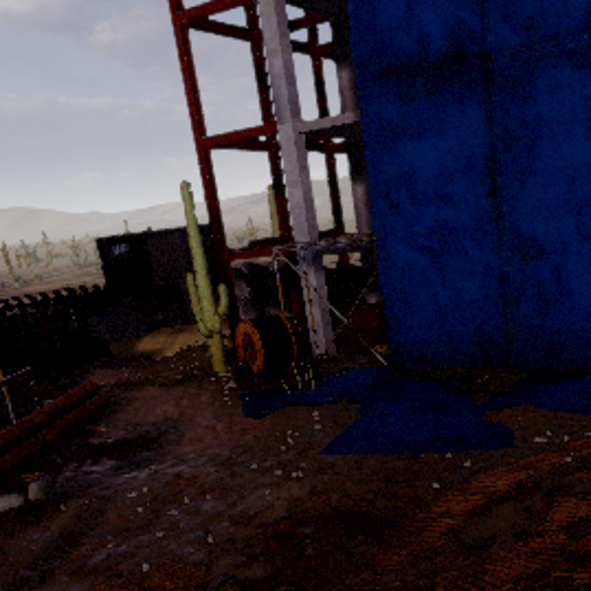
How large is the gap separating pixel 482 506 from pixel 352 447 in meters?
4.22

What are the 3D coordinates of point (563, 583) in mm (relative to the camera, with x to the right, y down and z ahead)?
(3271, 3499, 7744)

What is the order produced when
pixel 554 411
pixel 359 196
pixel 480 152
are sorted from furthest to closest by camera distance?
pixel 359 196 → pixel 480 152 → pixel 554 411

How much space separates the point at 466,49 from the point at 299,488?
40.4 feet

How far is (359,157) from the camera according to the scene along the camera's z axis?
27.9 metres

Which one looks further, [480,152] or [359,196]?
[359,196]

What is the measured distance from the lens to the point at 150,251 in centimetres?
3708

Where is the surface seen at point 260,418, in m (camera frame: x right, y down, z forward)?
(-0.80, 3.18, 17.91)

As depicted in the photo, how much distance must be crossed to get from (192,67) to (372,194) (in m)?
9.79

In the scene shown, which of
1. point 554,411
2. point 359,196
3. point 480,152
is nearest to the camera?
point 554,411

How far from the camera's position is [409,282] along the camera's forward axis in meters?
20.8

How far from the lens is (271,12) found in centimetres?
2448

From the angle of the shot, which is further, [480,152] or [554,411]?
[480,152]

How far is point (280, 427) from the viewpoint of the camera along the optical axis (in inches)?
667

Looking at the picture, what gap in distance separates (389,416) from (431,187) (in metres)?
7.17

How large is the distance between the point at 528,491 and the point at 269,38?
1837 cm

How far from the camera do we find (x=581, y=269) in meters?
17.6

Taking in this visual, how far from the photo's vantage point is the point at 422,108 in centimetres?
1981

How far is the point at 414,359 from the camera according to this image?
69.2 feet

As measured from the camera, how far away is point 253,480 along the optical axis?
13.5m

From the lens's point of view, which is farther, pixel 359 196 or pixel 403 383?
pixel 359 196

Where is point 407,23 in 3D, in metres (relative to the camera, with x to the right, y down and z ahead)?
(3.14, -6.96, 19.76)

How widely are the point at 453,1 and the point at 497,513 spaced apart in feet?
45.1
